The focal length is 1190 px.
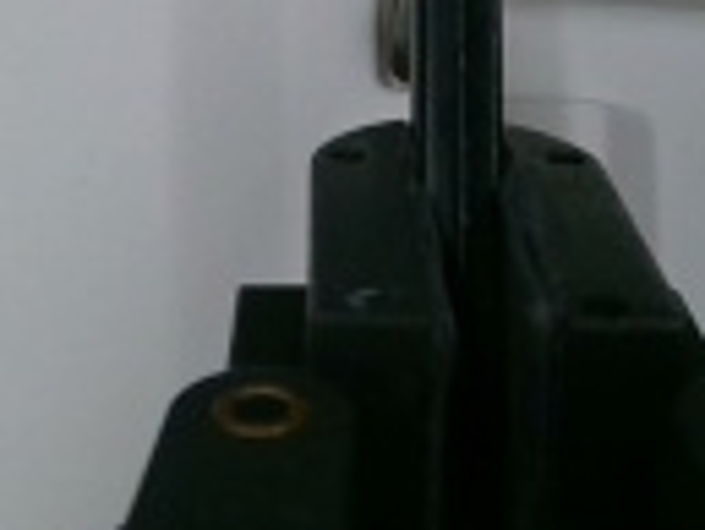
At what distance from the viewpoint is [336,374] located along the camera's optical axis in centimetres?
7.9

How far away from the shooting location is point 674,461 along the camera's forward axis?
0.073 meters

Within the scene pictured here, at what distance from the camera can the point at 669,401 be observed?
7.6 centimetres

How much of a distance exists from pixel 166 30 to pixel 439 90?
4.5cm

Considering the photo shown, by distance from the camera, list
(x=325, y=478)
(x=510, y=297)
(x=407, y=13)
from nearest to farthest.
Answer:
(x=325, y=478) → (x=510, y=297) → (x=407, y=13)

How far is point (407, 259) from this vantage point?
86 millimetres

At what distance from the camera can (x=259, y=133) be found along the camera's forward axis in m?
0.132

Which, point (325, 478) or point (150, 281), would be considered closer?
point (325, 478)

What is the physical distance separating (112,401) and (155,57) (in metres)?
0.039

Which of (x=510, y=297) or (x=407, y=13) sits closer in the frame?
(x=510, y=297)

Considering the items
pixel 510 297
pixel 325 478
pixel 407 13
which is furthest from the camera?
pixel 407 13

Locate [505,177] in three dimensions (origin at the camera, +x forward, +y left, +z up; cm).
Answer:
(10.0, -1.3, 0.7)

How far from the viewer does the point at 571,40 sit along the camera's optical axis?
0.148 meters

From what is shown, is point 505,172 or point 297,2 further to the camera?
point 297,2

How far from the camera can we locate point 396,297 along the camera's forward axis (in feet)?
0.264

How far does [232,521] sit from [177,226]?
2.61 inches

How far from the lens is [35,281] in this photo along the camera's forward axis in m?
0.122

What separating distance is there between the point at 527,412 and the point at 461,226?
1.9 cm

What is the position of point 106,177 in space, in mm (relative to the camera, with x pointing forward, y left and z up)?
(127, 27, 10)

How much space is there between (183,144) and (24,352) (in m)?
0.028

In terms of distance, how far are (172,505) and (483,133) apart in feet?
0.155

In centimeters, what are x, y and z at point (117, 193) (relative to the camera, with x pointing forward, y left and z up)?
(12.7, 2.5, 0.8)

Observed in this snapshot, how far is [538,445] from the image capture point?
0.262 ft
